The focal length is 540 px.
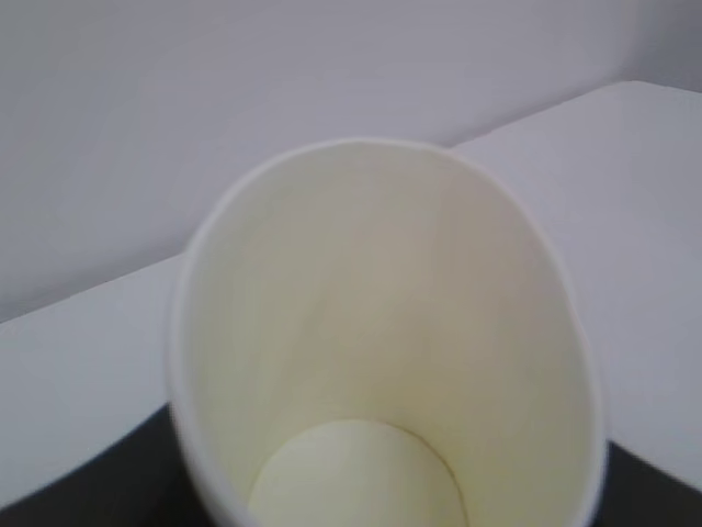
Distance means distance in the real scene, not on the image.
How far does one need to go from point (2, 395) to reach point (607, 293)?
0.352 meters

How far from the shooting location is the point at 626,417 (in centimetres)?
25.8

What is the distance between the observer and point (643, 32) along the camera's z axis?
0.611 metres

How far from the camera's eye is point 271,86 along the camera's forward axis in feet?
1.272

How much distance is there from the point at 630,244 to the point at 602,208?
49 millimetres

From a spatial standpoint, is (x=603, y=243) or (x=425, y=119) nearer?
(x=603, y=243)

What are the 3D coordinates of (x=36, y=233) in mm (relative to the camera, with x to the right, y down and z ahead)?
(-202, -8, 350)

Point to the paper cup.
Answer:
[384, 331]

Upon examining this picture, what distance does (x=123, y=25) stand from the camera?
314mm

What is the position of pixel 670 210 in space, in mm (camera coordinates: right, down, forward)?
(237, -26, 404)

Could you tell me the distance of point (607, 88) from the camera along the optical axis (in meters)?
0.623

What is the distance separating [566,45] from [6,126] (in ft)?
1.636

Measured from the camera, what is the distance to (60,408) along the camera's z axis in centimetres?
28.7

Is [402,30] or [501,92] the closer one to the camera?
[402,30]

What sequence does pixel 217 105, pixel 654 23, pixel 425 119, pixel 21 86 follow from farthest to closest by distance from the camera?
pixel 654 23, pixel 425 119, pixel 217 105, pixel 21 86

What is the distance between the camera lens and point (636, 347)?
11.57 inches

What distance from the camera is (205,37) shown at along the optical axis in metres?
0.343

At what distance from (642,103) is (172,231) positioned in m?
0.495
